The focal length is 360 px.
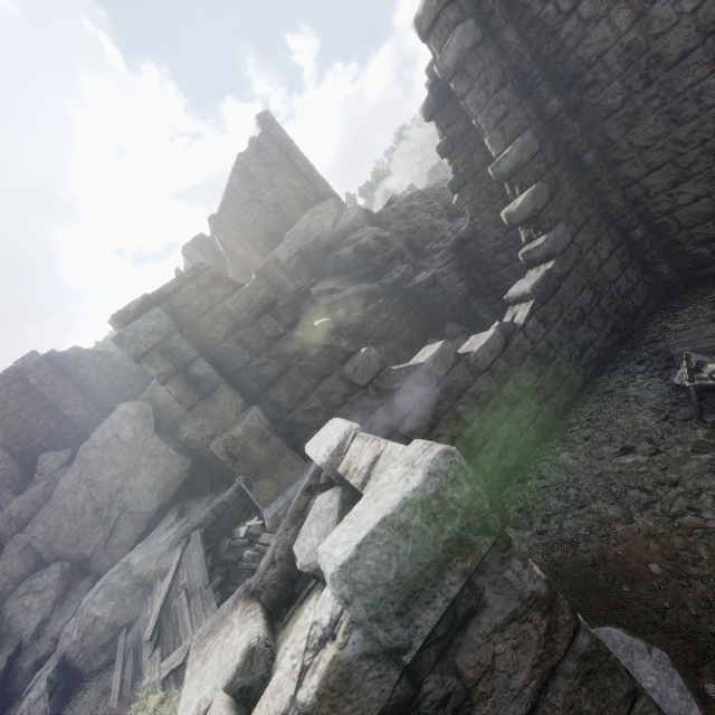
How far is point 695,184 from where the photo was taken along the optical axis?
690cm

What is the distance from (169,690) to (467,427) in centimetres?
874

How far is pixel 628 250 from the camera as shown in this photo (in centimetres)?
816

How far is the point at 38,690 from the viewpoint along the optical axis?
10.8 meters

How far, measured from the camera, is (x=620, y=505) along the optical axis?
482cm

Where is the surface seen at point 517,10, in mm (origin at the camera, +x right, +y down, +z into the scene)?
(3151, -6819, 7027)

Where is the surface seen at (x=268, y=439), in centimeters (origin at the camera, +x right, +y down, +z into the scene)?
(-117, 108, 472)

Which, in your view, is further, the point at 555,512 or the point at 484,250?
the point at 484,250

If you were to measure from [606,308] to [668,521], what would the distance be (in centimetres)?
494

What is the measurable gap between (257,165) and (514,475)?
1236 inches

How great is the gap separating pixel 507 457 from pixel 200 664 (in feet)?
20.1

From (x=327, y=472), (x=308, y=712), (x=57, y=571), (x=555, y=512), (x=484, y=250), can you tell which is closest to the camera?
(x=308, y=712)

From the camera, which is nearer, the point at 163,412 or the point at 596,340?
the point at 596,340

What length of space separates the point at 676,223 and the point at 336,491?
9.62 m

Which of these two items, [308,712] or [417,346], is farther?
[417,346]

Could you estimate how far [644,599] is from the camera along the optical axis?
3.71 metres

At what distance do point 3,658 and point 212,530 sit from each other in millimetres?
10325

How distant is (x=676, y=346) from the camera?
20.3 feet

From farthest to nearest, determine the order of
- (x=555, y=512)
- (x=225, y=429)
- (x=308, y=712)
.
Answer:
(x=555, y=512) > (x=225, y=429) > (x=308, y=712)

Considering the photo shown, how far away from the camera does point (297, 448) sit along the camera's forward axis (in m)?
5.41

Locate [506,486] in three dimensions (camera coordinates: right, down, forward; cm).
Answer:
(272, 235, 652)

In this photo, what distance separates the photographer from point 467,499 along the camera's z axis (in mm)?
976

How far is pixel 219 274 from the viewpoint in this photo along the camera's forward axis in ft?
17.4
